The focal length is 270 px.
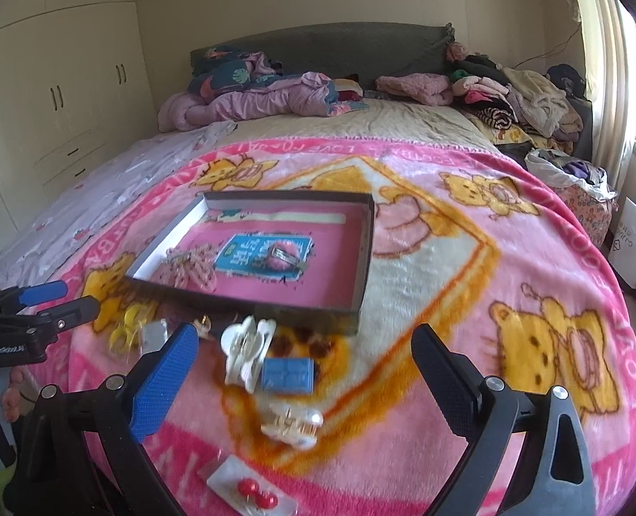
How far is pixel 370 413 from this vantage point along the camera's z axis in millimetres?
197

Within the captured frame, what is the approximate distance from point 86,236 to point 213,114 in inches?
42.57

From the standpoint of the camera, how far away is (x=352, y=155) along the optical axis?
64.4 centimetres

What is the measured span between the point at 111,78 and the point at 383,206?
9.269ft

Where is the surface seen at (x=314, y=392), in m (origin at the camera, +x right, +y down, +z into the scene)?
(-0.002, 0.120, 0.220)

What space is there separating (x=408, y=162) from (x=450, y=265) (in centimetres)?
37.5

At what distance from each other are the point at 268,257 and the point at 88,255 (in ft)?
1.373

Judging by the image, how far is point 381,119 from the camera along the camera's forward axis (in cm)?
102.9

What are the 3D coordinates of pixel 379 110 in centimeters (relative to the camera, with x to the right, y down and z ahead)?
(31.9, -74.7, 120.2)

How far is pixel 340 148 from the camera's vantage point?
0.686 meters

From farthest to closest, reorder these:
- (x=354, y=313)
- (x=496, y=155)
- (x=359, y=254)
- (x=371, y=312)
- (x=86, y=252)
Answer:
(x=496, y=155) > (x=86, y=252) > (x=359, y=254) > (x=371, y=312) > (x=354, y=313)

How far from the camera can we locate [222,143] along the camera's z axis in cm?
94.4

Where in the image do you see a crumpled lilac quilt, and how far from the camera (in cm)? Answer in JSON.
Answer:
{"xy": [254, 104], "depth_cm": 123.9}

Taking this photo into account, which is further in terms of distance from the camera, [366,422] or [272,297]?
[272,297]

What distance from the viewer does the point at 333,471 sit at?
162 mm

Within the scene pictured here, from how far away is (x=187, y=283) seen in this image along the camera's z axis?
30.4cm

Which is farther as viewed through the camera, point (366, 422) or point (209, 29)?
point (209, 29)

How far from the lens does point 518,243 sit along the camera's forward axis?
33.4 centimetres
